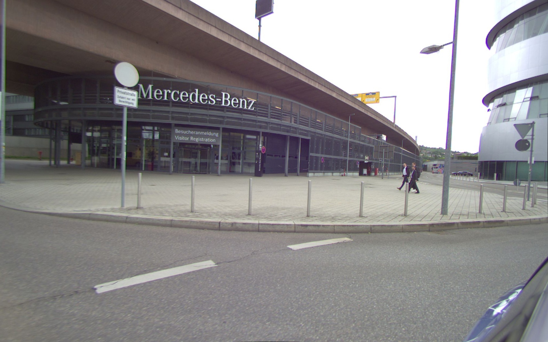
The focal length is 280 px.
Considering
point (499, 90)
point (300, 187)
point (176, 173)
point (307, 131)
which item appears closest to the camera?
point (300, 187)

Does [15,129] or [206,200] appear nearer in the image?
[206,200]

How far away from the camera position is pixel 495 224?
776cm

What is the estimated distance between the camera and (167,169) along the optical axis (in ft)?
84.0

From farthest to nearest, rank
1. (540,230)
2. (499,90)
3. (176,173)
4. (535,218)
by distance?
(499,90) > (176,173) > (535,218) > (540,230)

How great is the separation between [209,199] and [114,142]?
21267 millimetres

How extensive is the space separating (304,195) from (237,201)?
3.79 meters

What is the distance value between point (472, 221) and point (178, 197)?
29.5ft

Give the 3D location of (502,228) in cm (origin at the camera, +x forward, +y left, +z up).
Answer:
(733, -600, -151)

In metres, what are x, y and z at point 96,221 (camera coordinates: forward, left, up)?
(6.43, 3.96, -1.17)

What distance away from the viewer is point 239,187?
49.8 ft

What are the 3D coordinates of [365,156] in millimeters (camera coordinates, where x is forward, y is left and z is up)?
(48240, -16244, 1924)

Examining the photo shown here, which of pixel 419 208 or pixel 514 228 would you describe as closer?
pixel 514 228

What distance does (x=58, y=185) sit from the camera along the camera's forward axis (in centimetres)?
1271

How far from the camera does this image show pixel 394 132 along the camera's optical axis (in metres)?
74.0

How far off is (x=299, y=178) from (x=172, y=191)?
51.7 feet

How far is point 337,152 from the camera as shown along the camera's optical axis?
38818 mm

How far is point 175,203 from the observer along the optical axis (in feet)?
28.4

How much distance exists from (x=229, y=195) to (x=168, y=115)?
512 inches

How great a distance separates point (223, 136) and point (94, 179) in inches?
502

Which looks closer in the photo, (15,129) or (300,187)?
(300,187)

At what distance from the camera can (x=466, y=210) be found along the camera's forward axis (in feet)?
30.0

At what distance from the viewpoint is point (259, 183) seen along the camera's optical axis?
18.4m
